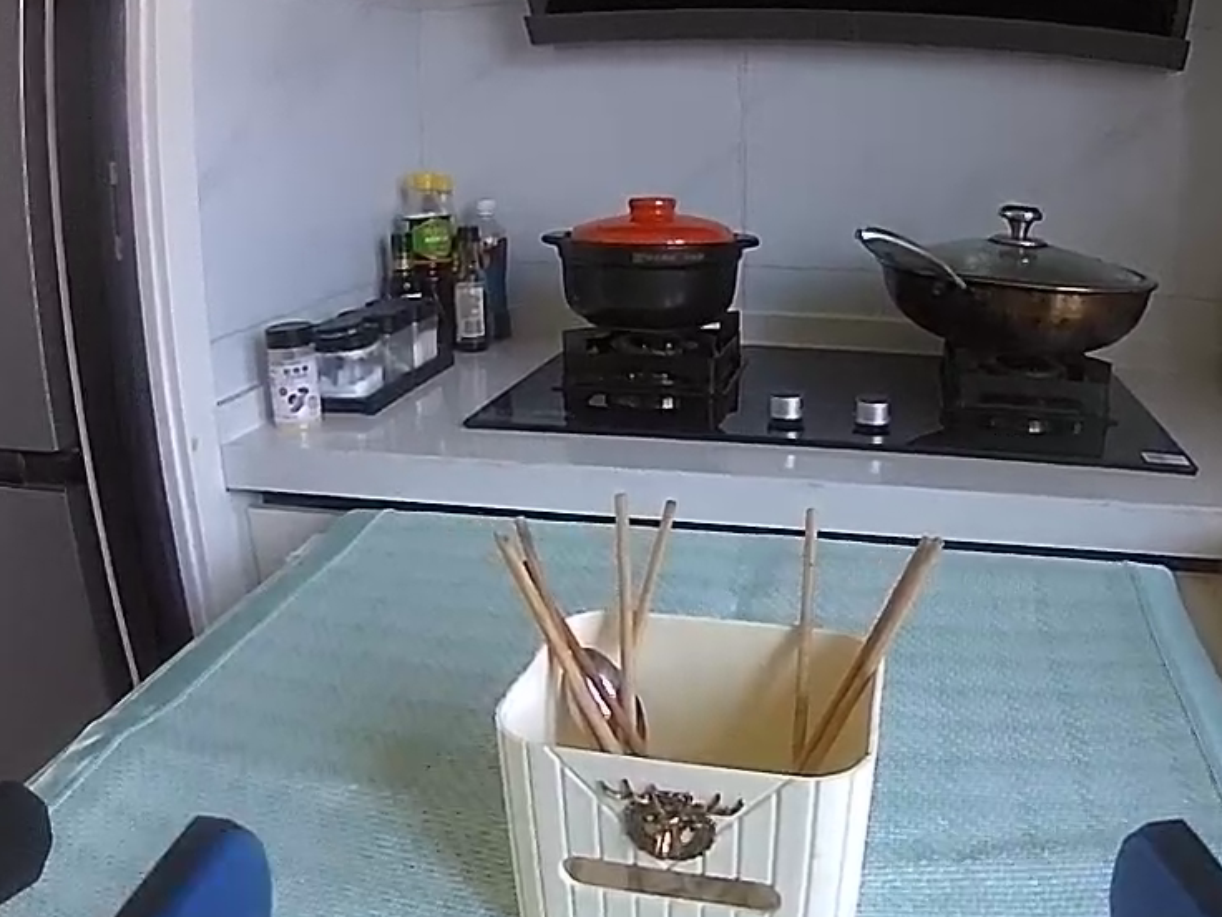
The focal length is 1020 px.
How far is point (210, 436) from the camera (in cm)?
98.3
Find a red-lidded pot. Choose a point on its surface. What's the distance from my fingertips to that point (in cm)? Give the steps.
Where the fingertips would meet: pixel (695, 800), depth: about 12.9 cm
Red-lidded pot: pixel (661, 266), depth: about 110.3 cm
Forward = object depth - fingertip depth = 110.3 - 12.9 = 97.4 cm
Right of the fingertips: about -2.9 cm
Down from the fingertips: about -31.5 cm
Total distance = sqrt(forward^2 + right^2 + down^2) = sqrt(97.4^2 + (-2.9)^2 + (-31.5)^2) = 102.4 cm
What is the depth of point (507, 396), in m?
1.148
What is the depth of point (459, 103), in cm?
139.0
